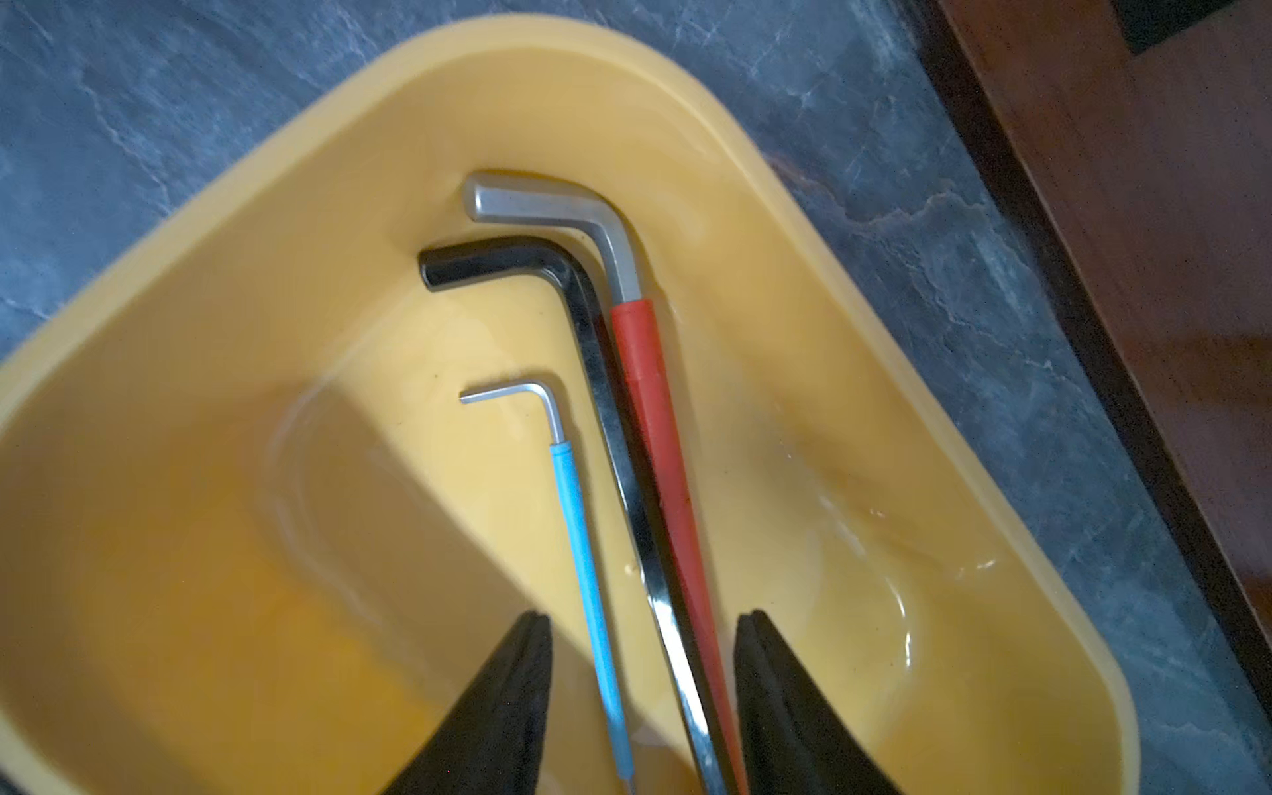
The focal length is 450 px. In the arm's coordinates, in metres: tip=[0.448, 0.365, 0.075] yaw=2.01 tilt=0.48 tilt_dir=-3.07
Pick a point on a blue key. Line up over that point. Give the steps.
Blue key: at (585, 550)
Spot straight below the gripper: (606, 550)
Offset right in the image ≈ -0.008 m
Offset up in the image ≈ 0.002 m
Image right, in the arm's axes = (cos(yaw), sin(yaw)) = (cos(2.01), sin(2.01)) = (-0.425, 0.905)
Image up, in the arm's axes = (-sin(yaw), cos(yaw)) = (-0.905, -0.425)
Move = offset right × image right + offset up × image up = -0.008 × (-0.425, 0.905) + 0.002 × (-0.905, -0.425) = (0.002, -0.008) m
Goal = tip + move = (0.448, 0.365) + (0.002, -0.008) = (0.450, 0.357) m
Length of the move = √(0.002² + (-0.008)²) = 0.008 m
Lined up before moving (within 0.02 m)? 0.008 < 0.02, so yes
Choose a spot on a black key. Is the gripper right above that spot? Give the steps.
Black key: at (619, 440)
Spot straight below the gripper: (606, 550)
Offset right in the image ≈ 0.002 m
Offset up in the image ≈ 0.035 m
Image right, in the arm's axes = (cos(yaw), sin(yaw)) = (cos(2.01), sin(2.01)) = (-0.425, 0.905)
Image up, in the arm's axes = (-sin(yaw), cos(yaw)) = (-0.905, -0.425)
Move = offset right × image right + offset up × image up = 0.002 × (-0.425, 0.905) + 0.035 × (-0.905, -0.425) = (-0.033, -0.013) m
Goal = tip + move = (0.448, 0.365) + (-0.033, -0.013) = (0.415, 0.352) m
Length of the move = √((-0.033)² + (-0.013)²) = 0.035 m
Lined up (within 0.02 m)? 0.035 ≥ 0.02, so no
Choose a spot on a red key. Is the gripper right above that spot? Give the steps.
Red key: at (654, 426)
Spot straight below the gripper: (606, 550)
Offset right in the image ≈ 0.013 m
Offset up in the image ≈ 0.039 m
Image right, in the arm's axes = (cos(yaw), sin(yaw)) = (cos(2.01), sin(2.01)) = (-0.425, 0.905)
Image up, in the arm's axes = (-sin(yaw), cos(yaw)) = (-0.905, -0.425)
Move = offset right × image right + offset up × image up = 0.013 × (-0.425, 0.905) + 0.039 × (-0.905, -0.425) = (-0.041, -0.005) m
Goal = tip + move = (0.448, 0.365) + (-0.041, -0.005) = (0.407, 0.360) m
Length of the move = √((-0.041)² + (-0.005)²) = 0.041 m
Lined up (within 0.02 m)? 0.041 ≥ 0.02, so no
